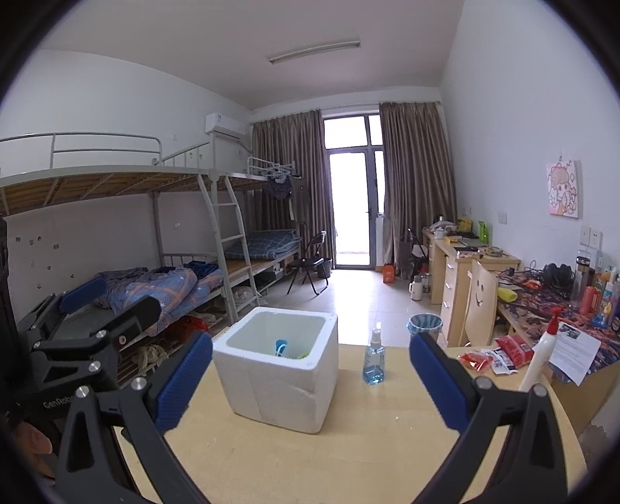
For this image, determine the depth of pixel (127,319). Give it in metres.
Estimated at 0.102 m.

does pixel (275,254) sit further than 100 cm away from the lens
Yes.

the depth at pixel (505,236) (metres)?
About 1.469 m.

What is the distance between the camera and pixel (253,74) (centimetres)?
The camera is 247.0 cm from pixel (253,74).

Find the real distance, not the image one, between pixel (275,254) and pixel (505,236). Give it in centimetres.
The distance is about 269.9 cm.

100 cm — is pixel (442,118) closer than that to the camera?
No.

